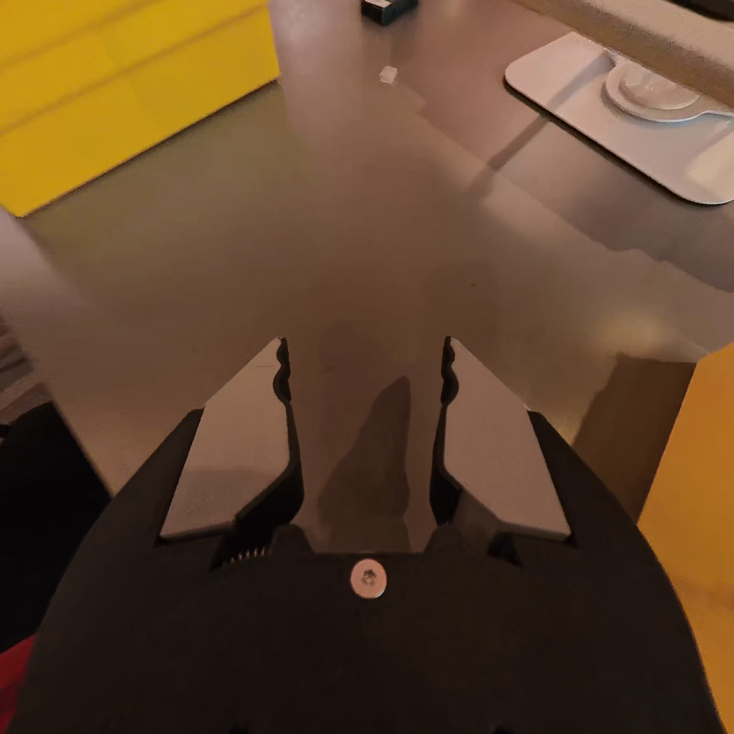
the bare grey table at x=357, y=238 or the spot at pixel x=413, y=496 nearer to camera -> spot at pixel x=413, y=496
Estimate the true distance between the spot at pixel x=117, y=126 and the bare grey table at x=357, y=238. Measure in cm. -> 21.7
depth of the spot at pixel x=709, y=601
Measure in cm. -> 10.4
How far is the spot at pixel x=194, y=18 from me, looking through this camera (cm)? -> 23.3
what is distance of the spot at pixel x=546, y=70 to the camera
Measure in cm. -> 29.3
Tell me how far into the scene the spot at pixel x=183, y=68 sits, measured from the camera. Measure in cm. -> 25.0
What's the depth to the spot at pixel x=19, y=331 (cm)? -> 21.2
